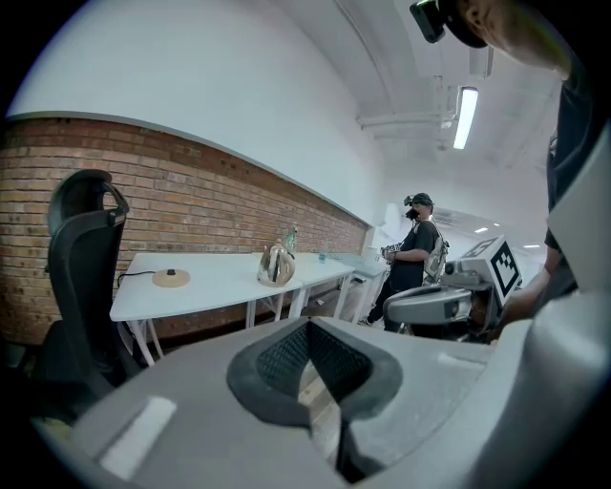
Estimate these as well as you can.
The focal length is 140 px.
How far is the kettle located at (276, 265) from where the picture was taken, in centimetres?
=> 67.0 cm from the camera.
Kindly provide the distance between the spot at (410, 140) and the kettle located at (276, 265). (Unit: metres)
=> Just about 3.474 m.
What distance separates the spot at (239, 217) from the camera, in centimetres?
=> The depth is 101.5 cm.
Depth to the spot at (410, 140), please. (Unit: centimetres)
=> Roughly 220.8 cm from the viewpoint.
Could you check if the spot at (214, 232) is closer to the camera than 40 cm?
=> no
